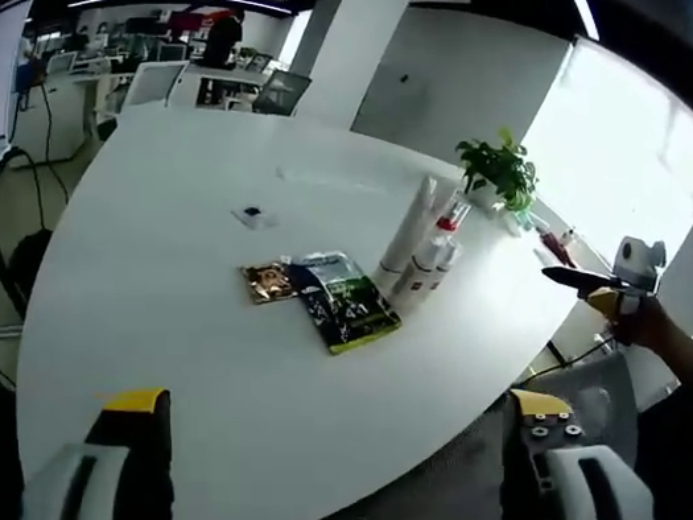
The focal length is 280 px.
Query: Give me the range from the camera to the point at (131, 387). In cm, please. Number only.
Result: 17.9
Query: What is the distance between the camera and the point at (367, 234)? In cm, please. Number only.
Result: 52.9
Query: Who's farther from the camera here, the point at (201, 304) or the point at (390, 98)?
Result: point at (390, 98)
